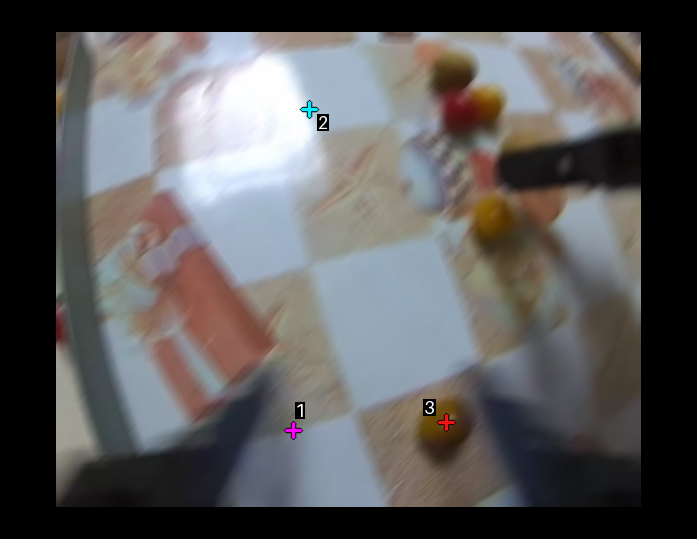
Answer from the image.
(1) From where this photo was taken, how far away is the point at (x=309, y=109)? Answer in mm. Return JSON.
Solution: {"answer_mm": 181}
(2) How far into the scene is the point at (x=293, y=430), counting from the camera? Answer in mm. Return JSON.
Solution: {"answer_mm": 143}
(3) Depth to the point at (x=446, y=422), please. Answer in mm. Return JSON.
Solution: {"answer_mm": 136}
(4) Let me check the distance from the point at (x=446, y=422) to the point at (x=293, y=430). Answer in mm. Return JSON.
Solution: {"answer_mm": 64}
